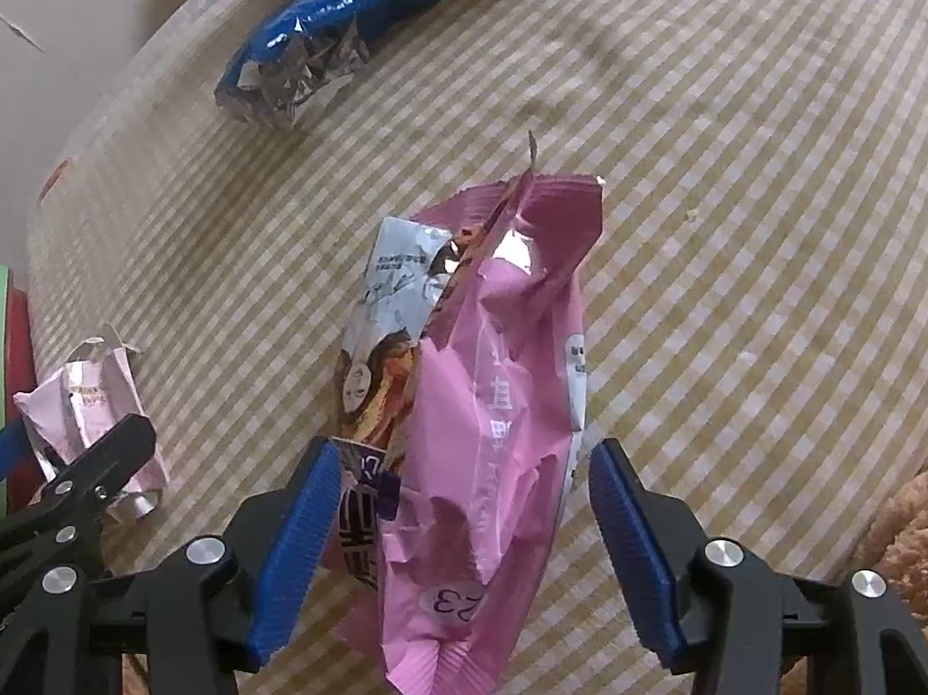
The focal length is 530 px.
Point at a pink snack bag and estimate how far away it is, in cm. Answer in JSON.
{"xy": [486, 444], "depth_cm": 11.6}
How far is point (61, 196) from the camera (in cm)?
30.9
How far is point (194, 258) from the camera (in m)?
0.23
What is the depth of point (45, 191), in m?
0.33
